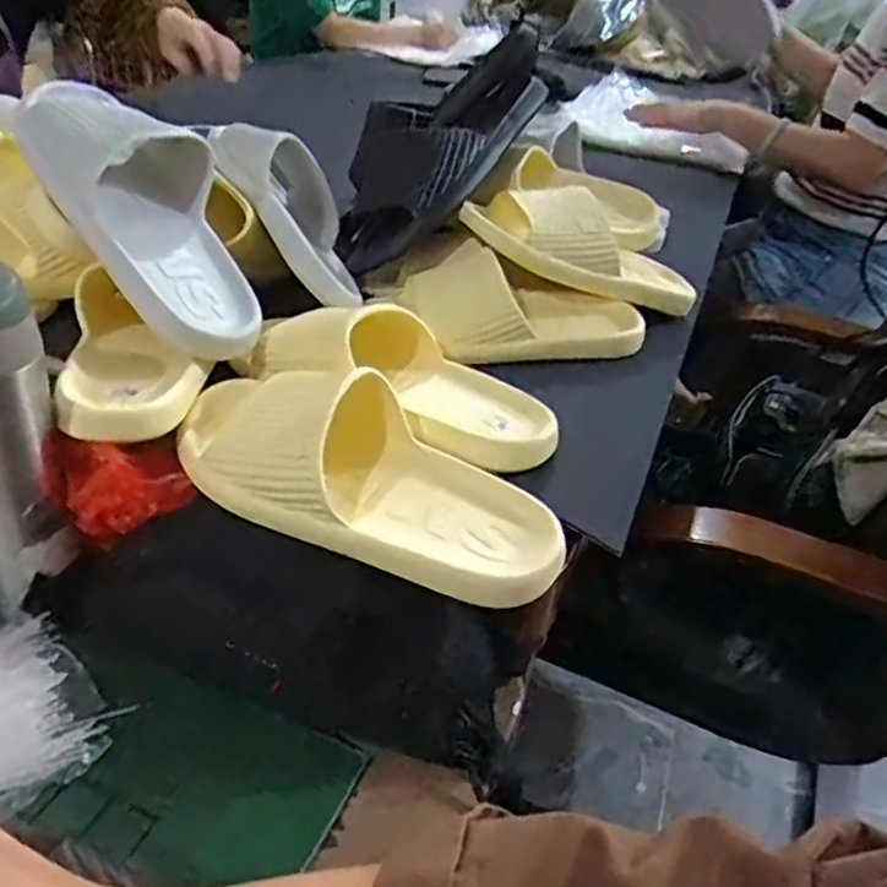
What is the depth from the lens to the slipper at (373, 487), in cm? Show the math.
Edge pixels: (188, 413), (565, 556)
Physical span parallel to the image plane ≈ 24.4 cm
Span in pixels = √((565 − 188)² + (556 − 413)²) = 403 px
Focal length ≈ 760 px
Depth = focal length × physical span ÷ span in pixels = 760 × 24.4 ÷ 403 = 46.0 cm
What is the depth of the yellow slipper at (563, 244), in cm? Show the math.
Edge pixels: (461, 208), (697, 297)
Physical span parallel to the image plane ≈ 22.7 cm
Span in pixels = √((697 − 461)² + (297 − 208)²) = 252 px
Depth = focal length × physical span ÷ span in pixels = 760 × 22.7 ÷ 252 = 68.5 cm
